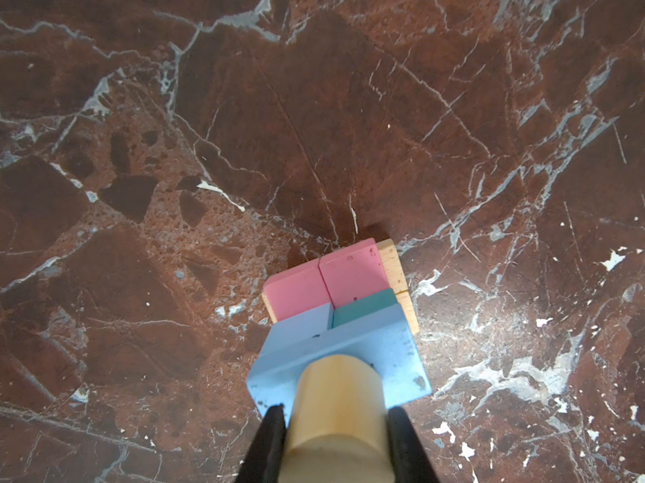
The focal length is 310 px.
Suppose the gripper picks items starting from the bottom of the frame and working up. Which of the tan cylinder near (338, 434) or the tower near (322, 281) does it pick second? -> the tower
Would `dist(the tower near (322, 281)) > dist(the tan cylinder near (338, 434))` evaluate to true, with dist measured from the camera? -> yes
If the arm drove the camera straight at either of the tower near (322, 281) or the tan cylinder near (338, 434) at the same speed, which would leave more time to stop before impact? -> the tower
